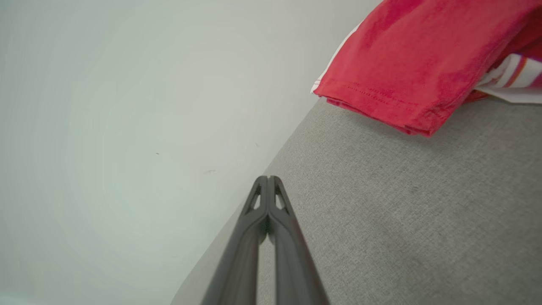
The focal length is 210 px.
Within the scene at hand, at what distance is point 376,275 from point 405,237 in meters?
0.038

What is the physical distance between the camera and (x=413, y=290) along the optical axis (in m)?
0.136

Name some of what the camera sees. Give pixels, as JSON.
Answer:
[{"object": "garment", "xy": [398, 63]}]

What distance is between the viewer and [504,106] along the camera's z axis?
14.0 centimetres

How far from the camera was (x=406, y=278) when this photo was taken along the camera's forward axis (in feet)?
0.469

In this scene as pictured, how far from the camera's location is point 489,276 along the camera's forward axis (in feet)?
0.361

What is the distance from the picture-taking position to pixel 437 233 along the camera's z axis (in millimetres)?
141

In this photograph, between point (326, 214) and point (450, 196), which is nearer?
point (450, 196)

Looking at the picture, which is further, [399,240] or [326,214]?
[326,214]

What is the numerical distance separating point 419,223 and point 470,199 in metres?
0.036

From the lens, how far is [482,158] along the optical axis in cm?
13.8

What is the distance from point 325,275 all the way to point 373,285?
49mm

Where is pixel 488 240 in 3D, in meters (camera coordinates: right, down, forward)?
(0.129, 0.052, 0.117)

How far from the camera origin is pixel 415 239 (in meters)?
0.150

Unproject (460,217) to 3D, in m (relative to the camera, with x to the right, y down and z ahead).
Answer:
(0.126, 0.043, 0.134)

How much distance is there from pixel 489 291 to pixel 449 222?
0.042 m

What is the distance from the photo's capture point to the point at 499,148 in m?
0.132
